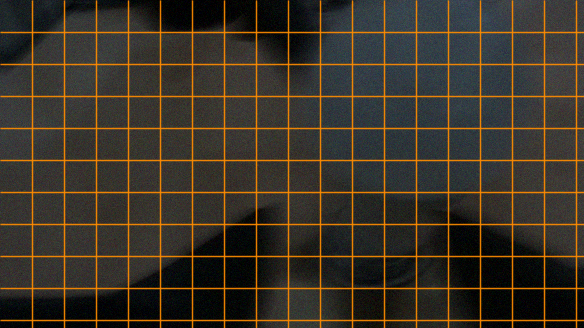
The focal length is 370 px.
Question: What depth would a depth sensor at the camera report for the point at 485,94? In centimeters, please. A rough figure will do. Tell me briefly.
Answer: 8 centimetres or so.

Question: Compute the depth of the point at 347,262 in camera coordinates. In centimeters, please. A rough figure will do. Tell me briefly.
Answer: 15 centimetres from the camera.

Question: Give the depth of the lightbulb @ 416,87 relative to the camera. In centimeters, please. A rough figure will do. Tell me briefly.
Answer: 8 centimetres, roughly.

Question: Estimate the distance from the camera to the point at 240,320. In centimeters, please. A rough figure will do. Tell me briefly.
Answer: It's roughly 8 centimetres from the lens.

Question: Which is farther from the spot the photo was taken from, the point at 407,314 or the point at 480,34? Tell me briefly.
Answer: Probably the point at 407,314.

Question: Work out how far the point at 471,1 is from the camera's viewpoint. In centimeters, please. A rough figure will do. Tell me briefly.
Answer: About 8 centimetres.

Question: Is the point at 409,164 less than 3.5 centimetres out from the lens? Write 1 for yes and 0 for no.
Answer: 0

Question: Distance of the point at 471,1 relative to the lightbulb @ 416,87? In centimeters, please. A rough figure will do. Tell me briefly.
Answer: Somewhere around 2 centimetres.

